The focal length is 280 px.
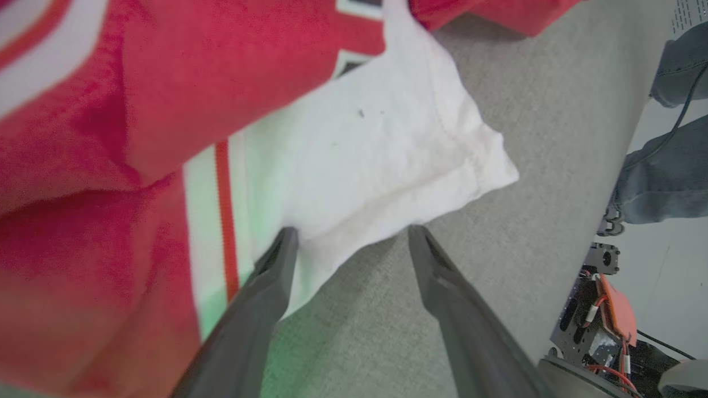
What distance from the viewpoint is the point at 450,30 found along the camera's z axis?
0.117 meters

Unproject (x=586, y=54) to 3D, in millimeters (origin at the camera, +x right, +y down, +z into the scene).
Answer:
(124, -78, 144)

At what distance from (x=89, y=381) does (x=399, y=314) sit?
0.100 metres

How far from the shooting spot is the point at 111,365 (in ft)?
0.266

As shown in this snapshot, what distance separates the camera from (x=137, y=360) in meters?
0.082

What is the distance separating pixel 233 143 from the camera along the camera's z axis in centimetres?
8.4

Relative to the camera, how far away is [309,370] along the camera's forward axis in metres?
0.100

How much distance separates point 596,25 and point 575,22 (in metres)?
0.017

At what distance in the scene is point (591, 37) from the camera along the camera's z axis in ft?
0.475

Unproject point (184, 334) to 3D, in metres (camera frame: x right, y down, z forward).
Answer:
(-0.051, 0.041, 0.085)

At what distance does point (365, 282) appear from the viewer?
4.11 inches

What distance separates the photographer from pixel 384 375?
0.110m

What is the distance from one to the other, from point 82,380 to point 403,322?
4.07 inches

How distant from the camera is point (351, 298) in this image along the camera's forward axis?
4.06 inches

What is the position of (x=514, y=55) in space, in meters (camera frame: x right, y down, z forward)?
(0.075, -0.067, 0.129)
